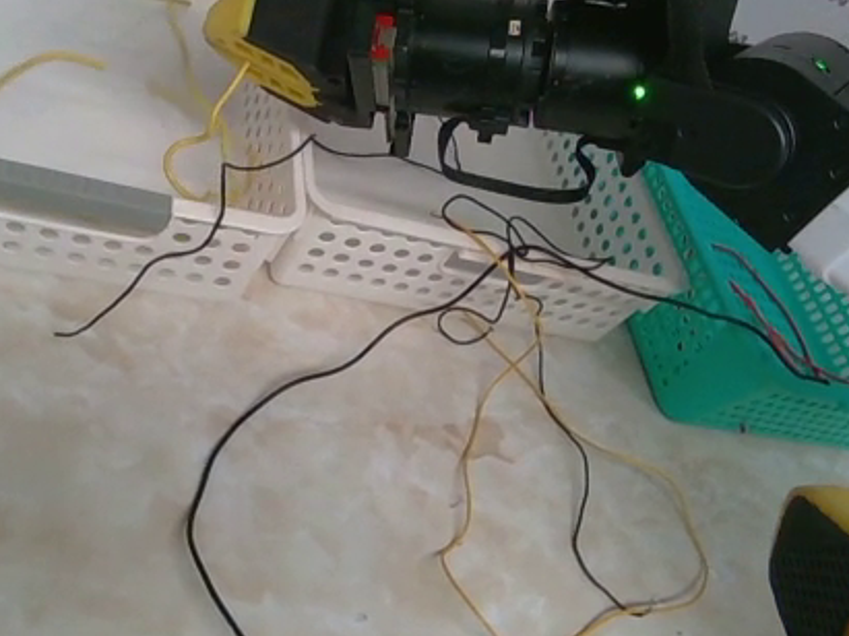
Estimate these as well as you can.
The teal basket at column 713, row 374 right of the gripper? Format: JSON

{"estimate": true}

How far is it, along the gripper's heading, from the fingertips to the teal basket in centimeters? Format: JSON

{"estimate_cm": 33.0}

